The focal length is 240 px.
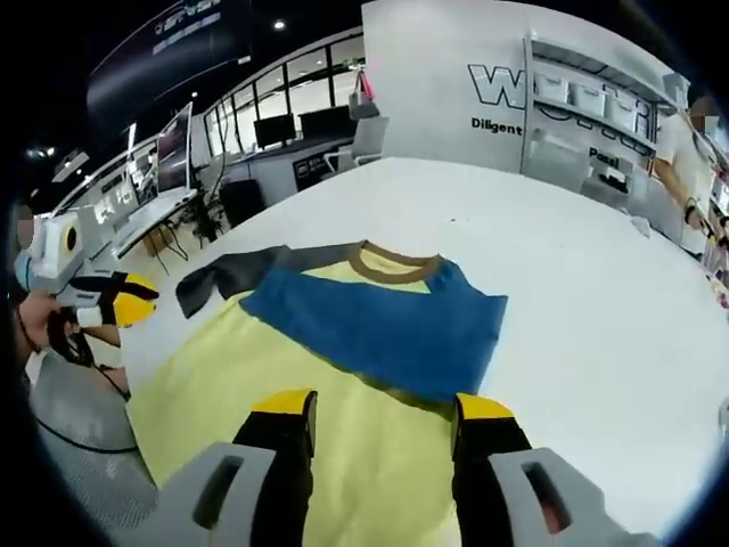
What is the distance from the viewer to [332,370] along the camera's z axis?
21.5 centimetres

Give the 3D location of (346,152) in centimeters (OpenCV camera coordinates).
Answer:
(-30.3, -128.4, 206.1)

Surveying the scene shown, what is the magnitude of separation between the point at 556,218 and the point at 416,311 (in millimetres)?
486

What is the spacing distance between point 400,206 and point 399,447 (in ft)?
1.522

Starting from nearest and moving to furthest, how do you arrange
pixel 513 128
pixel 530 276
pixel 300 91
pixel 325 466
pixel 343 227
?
pixel 325 466, pixel 530 276, pixel 343 227, pixel 513 128, pixel 300 91

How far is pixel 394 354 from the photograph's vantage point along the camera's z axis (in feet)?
0.732

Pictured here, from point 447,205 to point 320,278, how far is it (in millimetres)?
340

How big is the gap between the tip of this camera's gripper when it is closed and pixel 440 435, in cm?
8.1

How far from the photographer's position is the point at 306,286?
1.022ft

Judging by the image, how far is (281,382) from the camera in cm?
20.7

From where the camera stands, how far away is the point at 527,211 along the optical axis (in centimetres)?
48.4

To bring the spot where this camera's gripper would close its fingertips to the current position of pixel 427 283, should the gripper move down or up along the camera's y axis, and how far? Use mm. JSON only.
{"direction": "up", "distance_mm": 58}

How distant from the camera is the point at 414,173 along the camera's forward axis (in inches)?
29.33

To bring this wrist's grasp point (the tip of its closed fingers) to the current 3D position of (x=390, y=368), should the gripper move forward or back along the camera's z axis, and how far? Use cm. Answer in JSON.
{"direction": "forward", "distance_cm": 8.4}

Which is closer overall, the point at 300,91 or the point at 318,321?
the point at 318,321

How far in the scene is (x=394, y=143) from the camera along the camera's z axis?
2462 millimetres

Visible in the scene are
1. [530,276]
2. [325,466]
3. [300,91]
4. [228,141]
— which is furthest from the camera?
[228,141]

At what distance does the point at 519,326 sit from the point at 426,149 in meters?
2.680

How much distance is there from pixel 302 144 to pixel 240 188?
82.2 centimetres

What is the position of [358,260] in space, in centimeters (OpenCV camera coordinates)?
(-2.9, -3.6, 35.0)

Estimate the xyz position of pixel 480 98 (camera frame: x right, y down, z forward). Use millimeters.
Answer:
(1031, -1892, 1733)

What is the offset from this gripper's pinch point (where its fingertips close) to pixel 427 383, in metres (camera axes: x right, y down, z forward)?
(0.031, 0.029, 0.065)

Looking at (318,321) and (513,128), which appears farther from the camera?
(513,128)

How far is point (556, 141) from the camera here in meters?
1.333

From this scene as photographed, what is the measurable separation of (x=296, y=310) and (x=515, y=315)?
0.262 metres

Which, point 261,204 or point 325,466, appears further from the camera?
point 261,204

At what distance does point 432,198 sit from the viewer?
0.542 meters
